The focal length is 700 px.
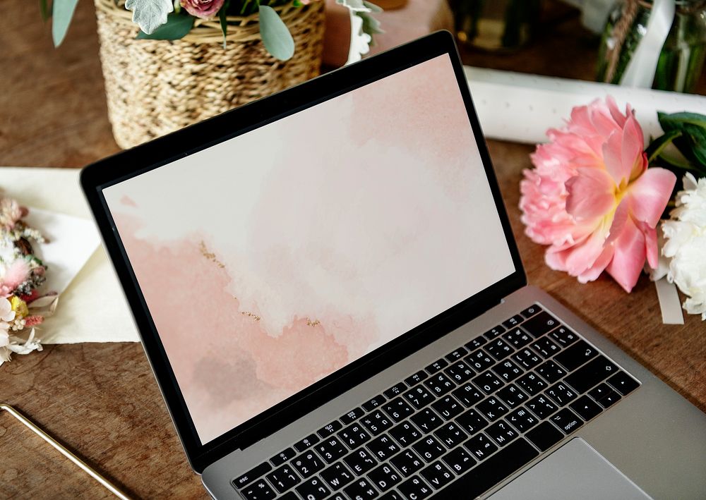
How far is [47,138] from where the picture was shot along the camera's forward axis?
2.86 feet

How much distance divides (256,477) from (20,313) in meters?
0.28

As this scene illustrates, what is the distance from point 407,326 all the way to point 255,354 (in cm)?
14

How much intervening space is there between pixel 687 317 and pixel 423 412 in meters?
0.32

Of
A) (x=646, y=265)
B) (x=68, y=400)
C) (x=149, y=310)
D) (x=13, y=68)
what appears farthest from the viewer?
(x=13, y=68)

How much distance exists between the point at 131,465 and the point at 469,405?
28 cm

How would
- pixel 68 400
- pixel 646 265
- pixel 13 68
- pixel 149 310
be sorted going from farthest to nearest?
pixel 13 68 → pixel 646 265 → pixel 68 400 → pixel 149 310

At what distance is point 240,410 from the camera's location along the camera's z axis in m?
0.55

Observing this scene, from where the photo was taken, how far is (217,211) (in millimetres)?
537

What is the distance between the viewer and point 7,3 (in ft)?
3.64

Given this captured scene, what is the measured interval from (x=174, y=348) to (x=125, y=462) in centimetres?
12

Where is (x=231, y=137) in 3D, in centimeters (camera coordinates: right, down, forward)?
(-9, -9, 54)

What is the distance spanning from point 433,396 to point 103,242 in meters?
0.29

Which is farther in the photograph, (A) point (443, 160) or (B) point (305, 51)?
(B) point (305, 51)

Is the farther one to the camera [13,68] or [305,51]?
[13,68]

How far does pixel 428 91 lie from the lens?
63cm

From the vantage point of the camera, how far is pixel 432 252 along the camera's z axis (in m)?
0.63

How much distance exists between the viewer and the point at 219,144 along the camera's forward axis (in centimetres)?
53

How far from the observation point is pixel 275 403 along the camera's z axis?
560mm

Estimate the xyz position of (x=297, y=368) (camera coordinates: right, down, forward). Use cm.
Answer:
(-5, 10, 57)

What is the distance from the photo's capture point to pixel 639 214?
2.18ft

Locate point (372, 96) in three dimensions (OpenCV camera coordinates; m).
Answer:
(0.02, -0.13, 0.60)

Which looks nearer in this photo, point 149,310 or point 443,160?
point 149,310
